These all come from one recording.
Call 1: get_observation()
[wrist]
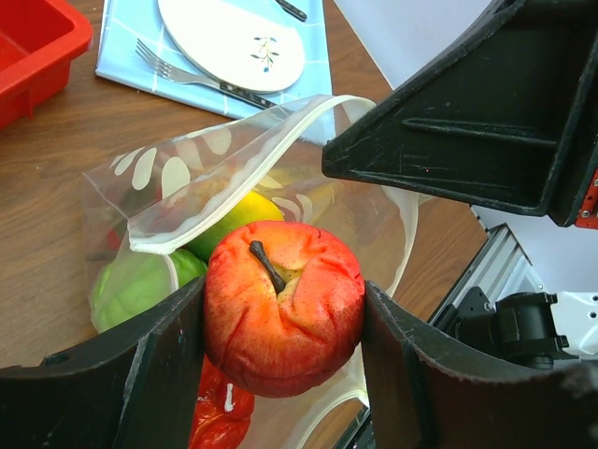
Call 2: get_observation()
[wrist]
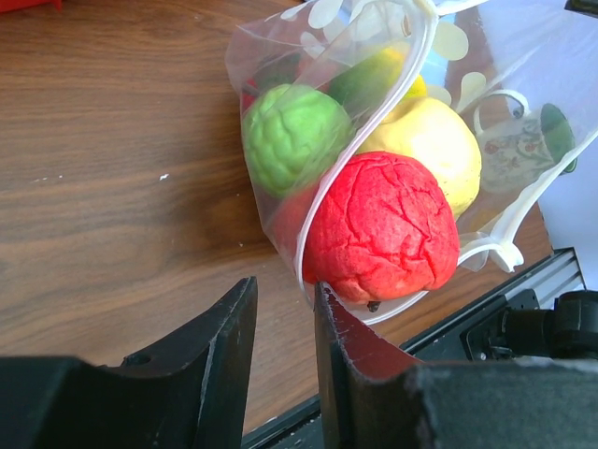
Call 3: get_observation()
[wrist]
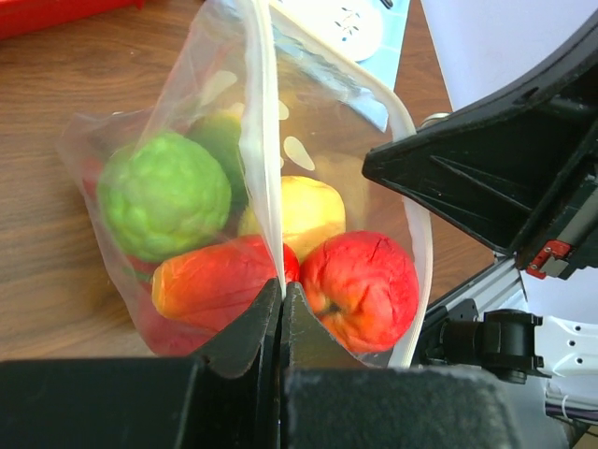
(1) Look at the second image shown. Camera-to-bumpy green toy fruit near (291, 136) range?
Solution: 0.198 metres from the camera.
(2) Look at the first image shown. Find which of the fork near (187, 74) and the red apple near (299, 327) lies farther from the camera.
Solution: Looks like the fork.
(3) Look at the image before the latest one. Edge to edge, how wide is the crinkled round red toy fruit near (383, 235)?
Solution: It's about 0.064 metres across.
